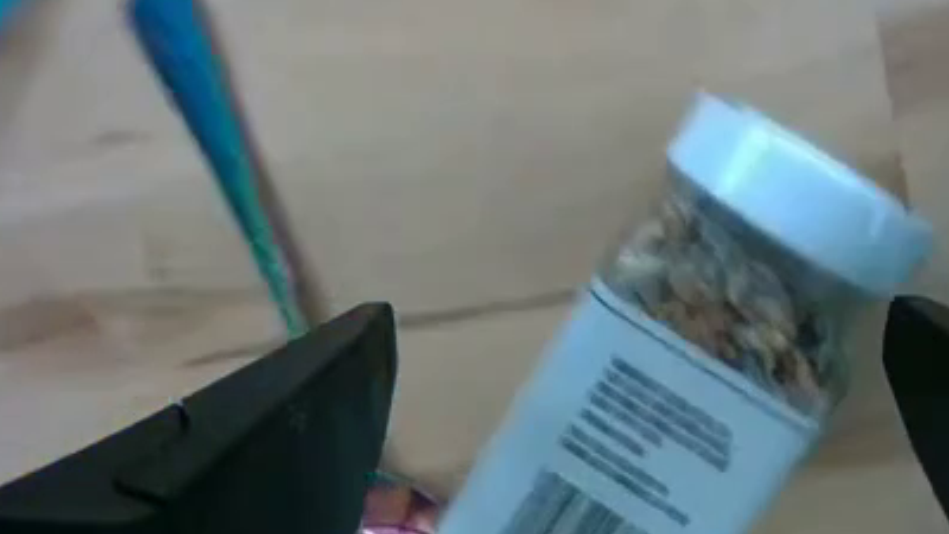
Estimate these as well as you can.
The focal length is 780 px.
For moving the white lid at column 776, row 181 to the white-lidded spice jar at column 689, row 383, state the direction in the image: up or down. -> Down.
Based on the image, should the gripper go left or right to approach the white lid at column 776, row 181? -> Right.
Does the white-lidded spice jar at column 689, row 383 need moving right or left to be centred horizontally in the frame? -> Left.
